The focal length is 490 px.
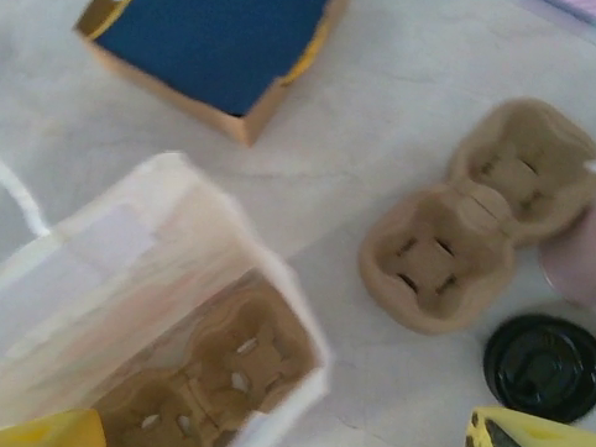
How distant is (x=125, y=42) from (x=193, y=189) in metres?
0.344

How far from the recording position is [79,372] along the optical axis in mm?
341

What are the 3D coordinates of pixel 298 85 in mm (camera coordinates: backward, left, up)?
(-528, 0, 147)

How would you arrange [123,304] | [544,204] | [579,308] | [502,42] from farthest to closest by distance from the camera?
[502,42]
[579,308]
[544,204]
[123,304]

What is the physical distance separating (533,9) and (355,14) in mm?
195

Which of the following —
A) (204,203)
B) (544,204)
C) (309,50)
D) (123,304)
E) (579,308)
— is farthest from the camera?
(309,50)

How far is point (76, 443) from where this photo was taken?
0.256 ft

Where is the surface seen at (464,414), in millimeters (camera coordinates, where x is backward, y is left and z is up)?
(-428, -148, -170)

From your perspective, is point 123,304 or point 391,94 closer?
point 123,304

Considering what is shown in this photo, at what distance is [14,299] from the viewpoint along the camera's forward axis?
0.718 feet

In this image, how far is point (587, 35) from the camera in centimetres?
54.8

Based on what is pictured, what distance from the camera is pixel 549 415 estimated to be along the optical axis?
401mm

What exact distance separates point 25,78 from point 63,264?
41.3 centimetres

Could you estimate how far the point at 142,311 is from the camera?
12.94 inches

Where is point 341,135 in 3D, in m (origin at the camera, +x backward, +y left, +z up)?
(-0.510, -0.045, 0.091)

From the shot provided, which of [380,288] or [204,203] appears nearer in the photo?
[204,203]

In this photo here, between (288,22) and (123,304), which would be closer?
(123,304)

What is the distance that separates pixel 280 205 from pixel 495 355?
23.8cm

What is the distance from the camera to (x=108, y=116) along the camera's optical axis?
0.521m

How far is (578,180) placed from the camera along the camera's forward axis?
40.4 cm

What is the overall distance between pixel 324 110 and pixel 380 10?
0.138 metres

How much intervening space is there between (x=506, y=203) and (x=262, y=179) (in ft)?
0.747

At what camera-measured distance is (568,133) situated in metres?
0.412
